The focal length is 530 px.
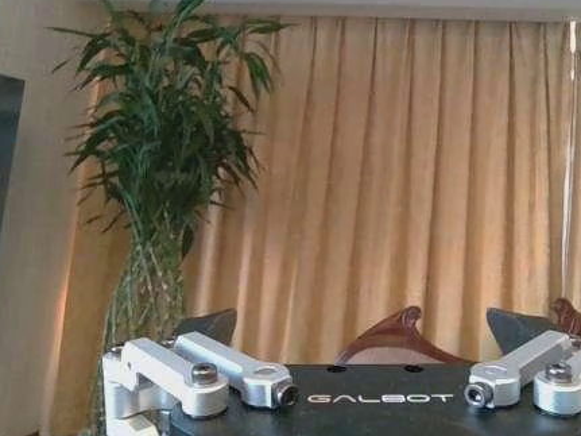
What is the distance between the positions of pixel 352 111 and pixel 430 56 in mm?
497

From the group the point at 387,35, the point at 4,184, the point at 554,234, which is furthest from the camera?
the point at 387,35

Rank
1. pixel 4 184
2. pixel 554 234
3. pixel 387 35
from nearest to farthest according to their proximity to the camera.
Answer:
pixel 4 184, pixel 554 234, pixel 387 35

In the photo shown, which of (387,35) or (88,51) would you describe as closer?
(88,51)

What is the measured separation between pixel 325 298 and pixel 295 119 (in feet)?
3.075

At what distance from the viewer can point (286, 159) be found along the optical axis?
9.064 ft

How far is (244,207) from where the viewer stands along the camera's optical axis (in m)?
2.783

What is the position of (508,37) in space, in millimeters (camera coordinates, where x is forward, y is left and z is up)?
(2601, -1123, 931)

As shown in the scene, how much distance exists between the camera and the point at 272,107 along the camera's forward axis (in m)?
2.810

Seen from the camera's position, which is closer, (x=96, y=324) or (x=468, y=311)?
(x=468, y=311)

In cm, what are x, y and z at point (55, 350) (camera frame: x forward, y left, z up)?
(284.5, 119.3, -67.2)

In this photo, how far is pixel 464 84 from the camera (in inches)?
102.87

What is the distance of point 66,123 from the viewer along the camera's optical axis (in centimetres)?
278.7

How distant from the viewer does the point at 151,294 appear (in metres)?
2.105

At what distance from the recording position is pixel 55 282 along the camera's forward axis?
9.254 ft

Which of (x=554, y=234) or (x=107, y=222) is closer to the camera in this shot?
(x=554, y=234)

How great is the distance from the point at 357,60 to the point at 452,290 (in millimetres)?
1278

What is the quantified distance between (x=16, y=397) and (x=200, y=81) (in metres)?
1.727

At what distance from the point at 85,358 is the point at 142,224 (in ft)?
3.863

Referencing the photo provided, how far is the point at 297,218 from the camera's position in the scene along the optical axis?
2.717 meters

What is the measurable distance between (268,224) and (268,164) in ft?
1.041

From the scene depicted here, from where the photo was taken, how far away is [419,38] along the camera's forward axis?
2690 mm

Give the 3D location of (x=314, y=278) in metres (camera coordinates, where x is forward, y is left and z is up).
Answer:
(2.665, -0.125, -0.300)
